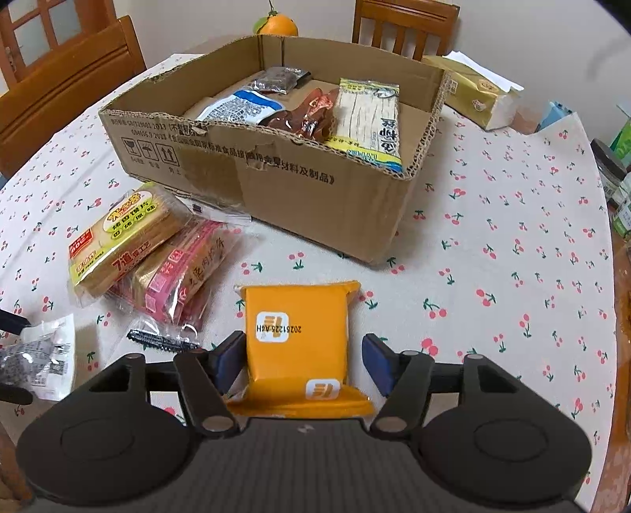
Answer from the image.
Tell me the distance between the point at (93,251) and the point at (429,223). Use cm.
about 23.4cm
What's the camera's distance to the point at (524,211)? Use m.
about 0.227m
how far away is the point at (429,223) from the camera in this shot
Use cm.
about 21.1cm
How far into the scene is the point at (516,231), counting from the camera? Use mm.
about 212mm
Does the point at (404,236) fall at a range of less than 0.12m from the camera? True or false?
false
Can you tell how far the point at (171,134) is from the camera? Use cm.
about 16.4cm
